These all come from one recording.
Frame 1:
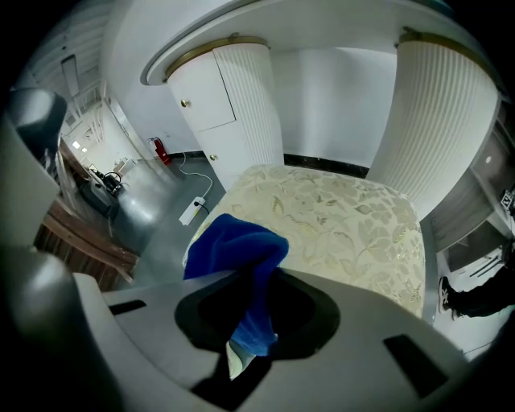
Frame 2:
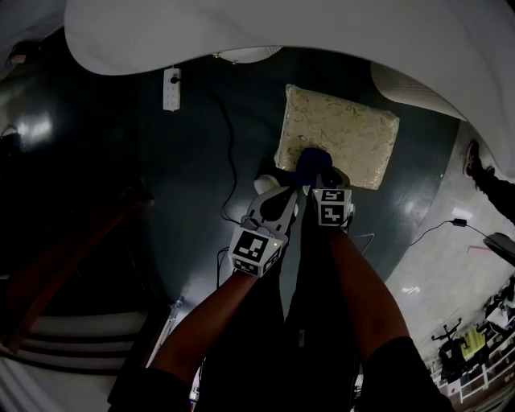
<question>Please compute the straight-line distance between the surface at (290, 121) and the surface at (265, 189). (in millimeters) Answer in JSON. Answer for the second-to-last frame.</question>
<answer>{"estimate_mm": 725}</answer>
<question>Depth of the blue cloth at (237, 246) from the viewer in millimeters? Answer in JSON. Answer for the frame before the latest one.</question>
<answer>{"estimate_mm": 104}</answer>
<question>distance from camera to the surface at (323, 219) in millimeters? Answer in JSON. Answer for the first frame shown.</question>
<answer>{"estimate_mm": 143}</answer>
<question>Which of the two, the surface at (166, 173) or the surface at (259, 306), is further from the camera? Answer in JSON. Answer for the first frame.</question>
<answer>{"estimate": "surface at (166, 173)"}</answer>
